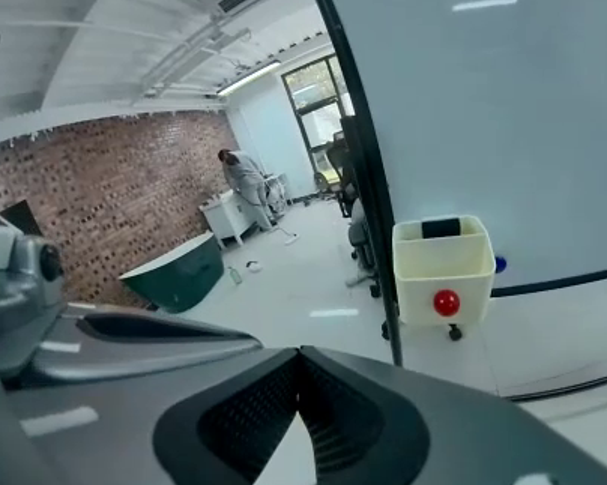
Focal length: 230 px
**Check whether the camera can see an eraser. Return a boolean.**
true

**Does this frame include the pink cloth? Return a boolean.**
false

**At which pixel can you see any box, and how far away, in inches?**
(x=440, y=265), 11.7 inches

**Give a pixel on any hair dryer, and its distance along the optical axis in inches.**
not in this picture

